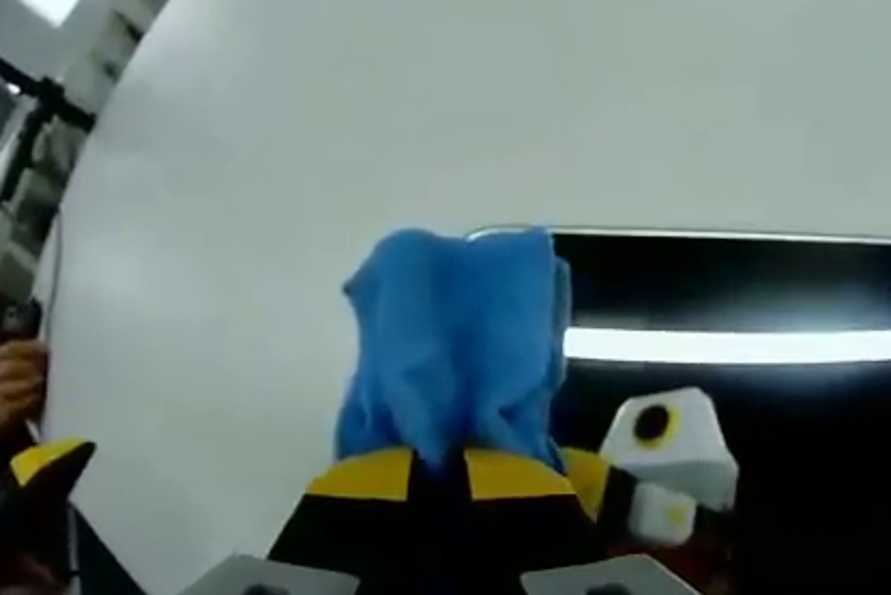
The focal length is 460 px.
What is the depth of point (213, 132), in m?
0.302
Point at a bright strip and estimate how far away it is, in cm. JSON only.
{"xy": [597, 344], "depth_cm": 12.5}
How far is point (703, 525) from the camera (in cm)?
8.8
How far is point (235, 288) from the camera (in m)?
0.221
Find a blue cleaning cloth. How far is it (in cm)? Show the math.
Position in the image: (460, 316)
Endpoints: (360, 341), (561, 352)
Span in the image = sqrt((561 - 360)**2 + (352 - 341)**2) = 201 px
Physical span ~ 5.5 cm
Distance = focal length * physical span / span in the image = 460 * 5.5 / 201 = 12.6 cm
